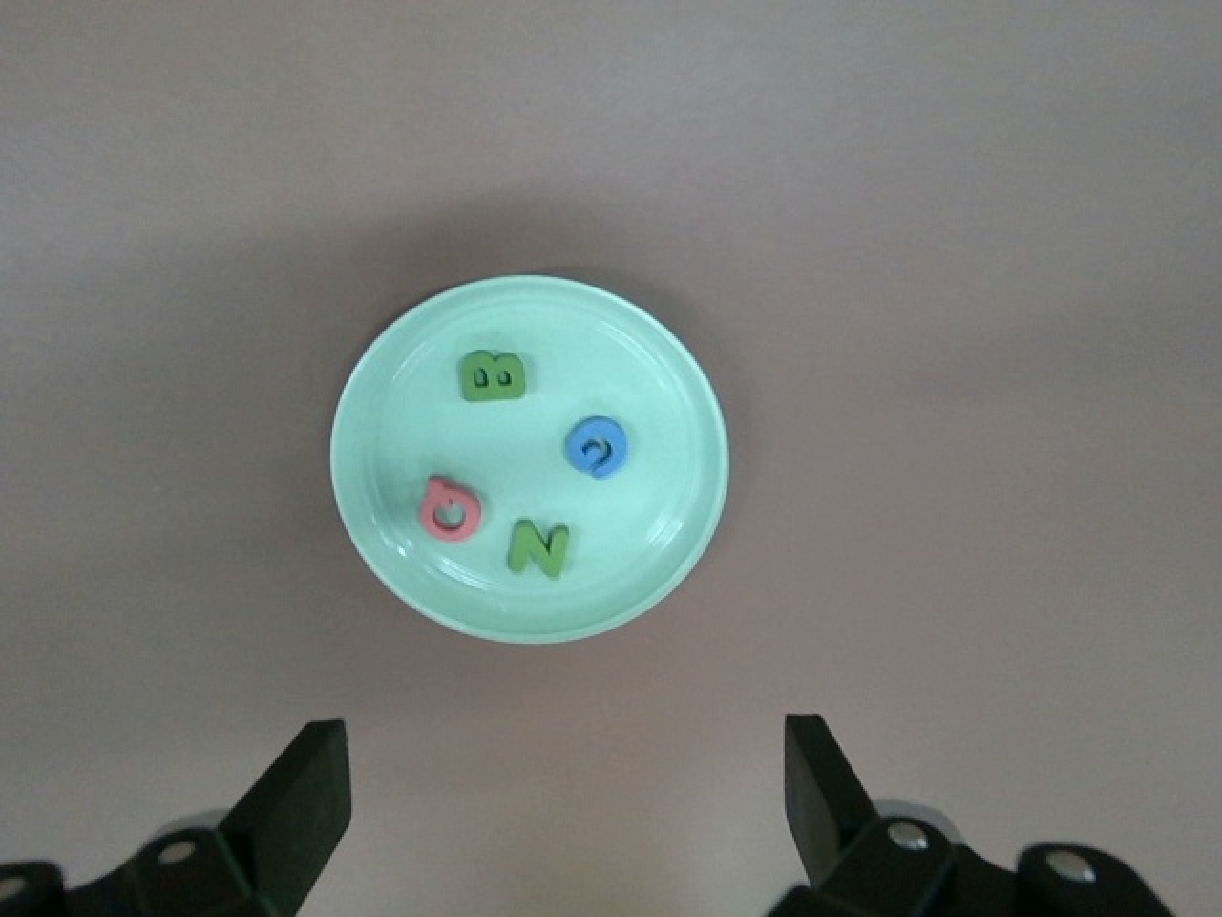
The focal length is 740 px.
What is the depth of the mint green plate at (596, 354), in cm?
36.9
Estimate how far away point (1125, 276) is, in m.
0.374
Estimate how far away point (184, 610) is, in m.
0.414
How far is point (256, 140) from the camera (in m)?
0.330
